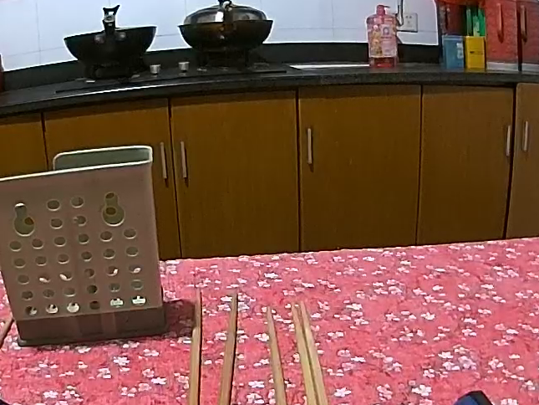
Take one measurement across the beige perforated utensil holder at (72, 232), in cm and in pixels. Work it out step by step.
Real size ≈ 15.6 cm
Opposite edges: (64, 153), (82, 341)
Size in the image = √((82 − 64)² + (341 − 153)²) = 189 px
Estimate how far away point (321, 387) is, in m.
0.34
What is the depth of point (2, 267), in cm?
37.4
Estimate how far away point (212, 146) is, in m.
1.50
